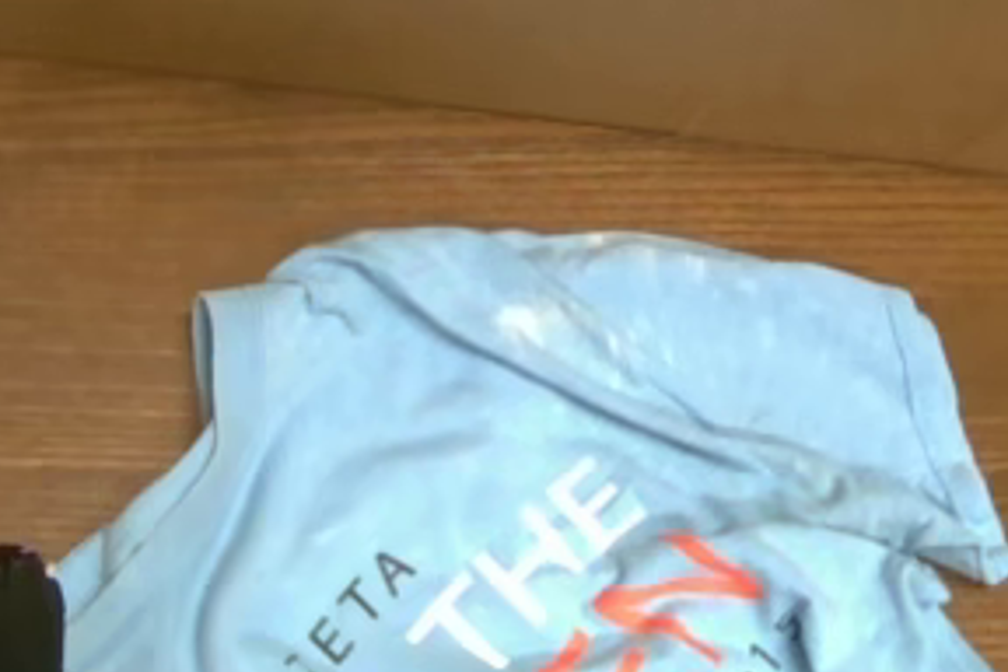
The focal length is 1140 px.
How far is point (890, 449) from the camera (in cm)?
48.4
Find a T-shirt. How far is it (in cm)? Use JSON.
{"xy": [512, 589], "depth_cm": 40.6}
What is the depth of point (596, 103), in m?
0.503
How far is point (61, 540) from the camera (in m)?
0.371
